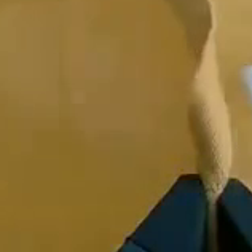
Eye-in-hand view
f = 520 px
* **point (69, 131) camera depth (mm):** 227
* **point (196, 198) camera depth (mm):** 92
* **point (87, 206) camera depth (mm):** 226
* **point (235, 164) camera depth (mm):** 236
* **point (104, 187) camera depth (mm):** 227
* **point (131, 37) camera depth (mm):** 235
